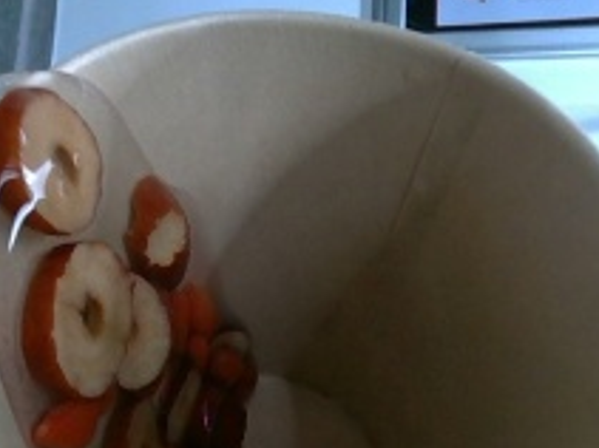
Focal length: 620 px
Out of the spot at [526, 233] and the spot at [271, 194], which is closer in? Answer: The spot at [526, 233]
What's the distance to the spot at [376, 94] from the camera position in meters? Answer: 0.100 m
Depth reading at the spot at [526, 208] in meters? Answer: 0.091 m
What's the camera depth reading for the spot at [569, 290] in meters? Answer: 0.085 m
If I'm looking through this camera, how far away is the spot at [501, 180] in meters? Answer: 0.094 m
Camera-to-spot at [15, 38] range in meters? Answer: 1.524 m
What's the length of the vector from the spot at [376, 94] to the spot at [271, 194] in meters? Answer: 0.032 m
